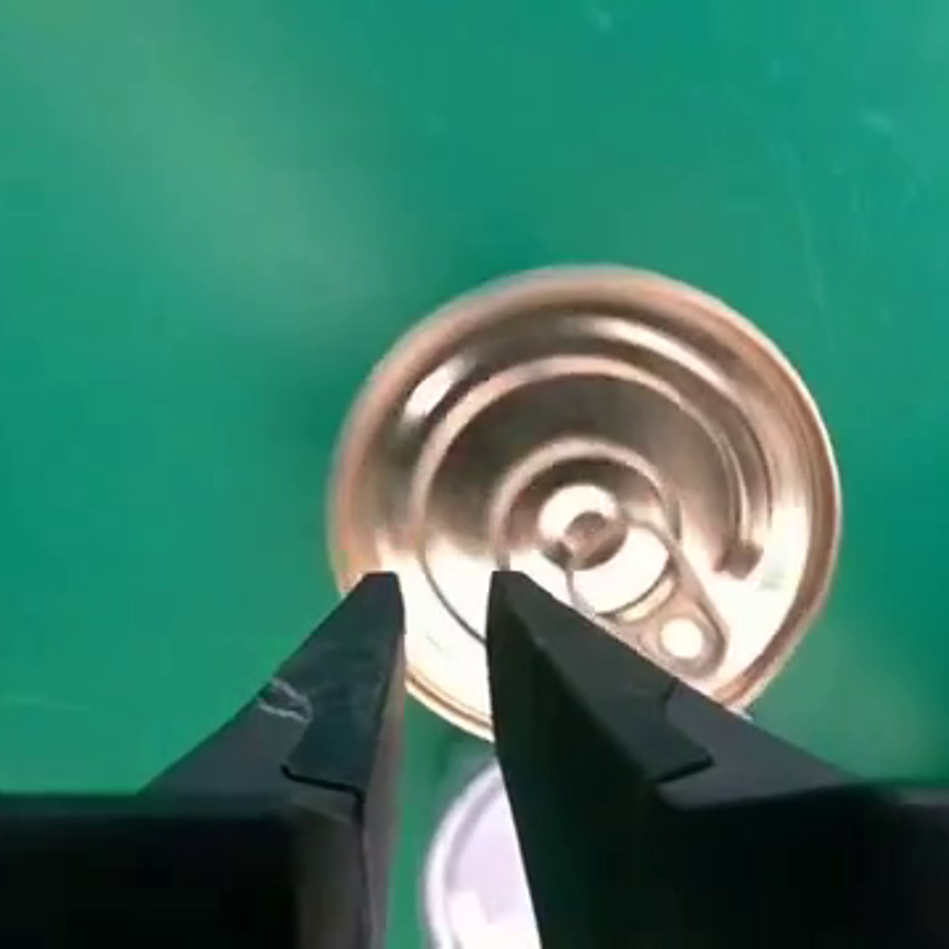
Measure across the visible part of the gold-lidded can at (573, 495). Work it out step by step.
Physical span ≈ 9.1 cm
Edges: (329, 524), (834, 466)
Span in pixels = √((834 - 329)² + (524 - 466)²) = 508 px
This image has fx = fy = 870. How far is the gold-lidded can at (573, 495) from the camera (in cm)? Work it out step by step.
Depth = focal length · physical span / span in pixels = 870 · 9.1 / 508 = 15.6 cm
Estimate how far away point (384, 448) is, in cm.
16.0
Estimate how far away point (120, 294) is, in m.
0.200
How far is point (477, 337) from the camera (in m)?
0.153
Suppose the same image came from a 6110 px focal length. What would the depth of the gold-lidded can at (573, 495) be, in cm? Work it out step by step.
Depth = focal length · physical span / span in pixels = 6110 · 9.1 / 508 = 109.5 cm
